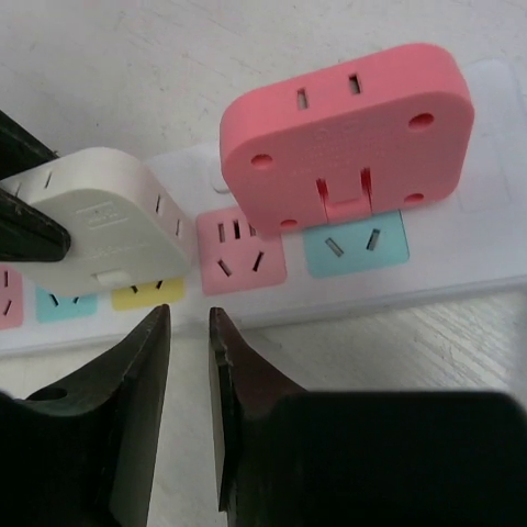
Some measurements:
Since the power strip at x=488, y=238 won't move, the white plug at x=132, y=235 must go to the right in the image to meet it.
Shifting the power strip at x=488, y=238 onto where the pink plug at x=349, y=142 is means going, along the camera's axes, 5 cm to the left, 2 cm up and 3 cm back.
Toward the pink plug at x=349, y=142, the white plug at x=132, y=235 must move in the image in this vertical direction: up.
